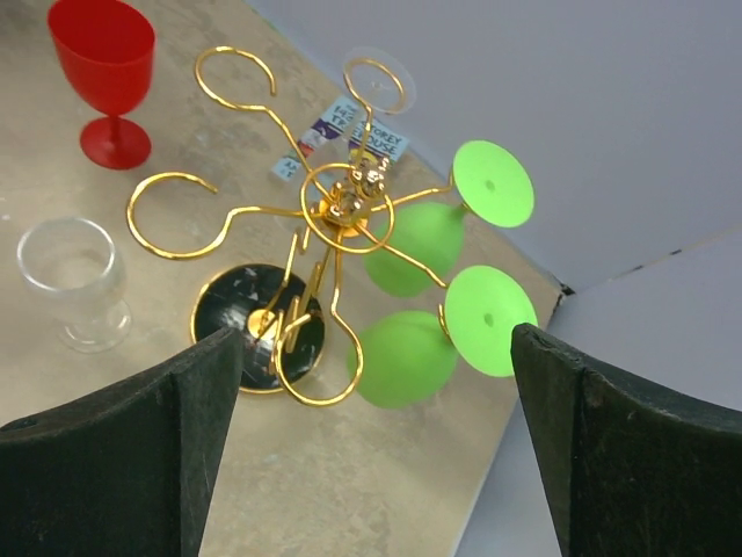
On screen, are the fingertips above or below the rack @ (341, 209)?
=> below
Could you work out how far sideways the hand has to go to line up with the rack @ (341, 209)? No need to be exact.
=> left: 2cm
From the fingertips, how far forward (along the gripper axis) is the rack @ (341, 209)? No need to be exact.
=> 13cm
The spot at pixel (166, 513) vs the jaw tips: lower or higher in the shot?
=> lower
